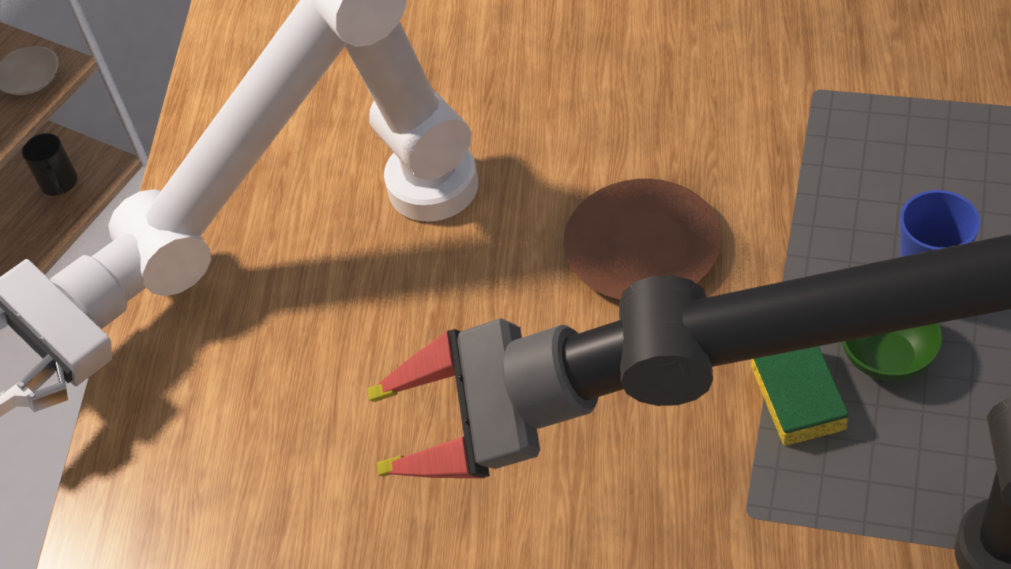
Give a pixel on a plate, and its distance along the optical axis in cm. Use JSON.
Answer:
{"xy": [640, 235], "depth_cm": 158.4}

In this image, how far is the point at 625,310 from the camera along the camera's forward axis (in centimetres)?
108.5

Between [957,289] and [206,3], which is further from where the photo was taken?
[206,3]

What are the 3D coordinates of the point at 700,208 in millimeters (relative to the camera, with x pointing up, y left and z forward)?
(79, -202, 1584)

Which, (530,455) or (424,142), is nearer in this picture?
(530,455)

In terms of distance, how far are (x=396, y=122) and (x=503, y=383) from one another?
0.481 metres

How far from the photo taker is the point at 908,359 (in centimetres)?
145.6

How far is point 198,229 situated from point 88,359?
16.9 cm

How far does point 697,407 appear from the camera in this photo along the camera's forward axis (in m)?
1.455

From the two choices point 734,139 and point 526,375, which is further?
point 734,139

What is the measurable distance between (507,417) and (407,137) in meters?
0.498

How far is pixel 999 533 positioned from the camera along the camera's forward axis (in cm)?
126.0

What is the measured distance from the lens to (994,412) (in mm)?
1201

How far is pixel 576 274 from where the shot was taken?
1548 millimetres

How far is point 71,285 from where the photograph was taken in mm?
1480

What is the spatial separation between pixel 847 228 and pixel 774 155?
12.4 cm

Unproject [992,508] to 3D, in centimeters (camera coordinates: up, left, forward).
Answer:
(-18.2, -39.7, 125.1)

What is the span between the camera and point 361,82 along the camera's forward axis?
1772 mm
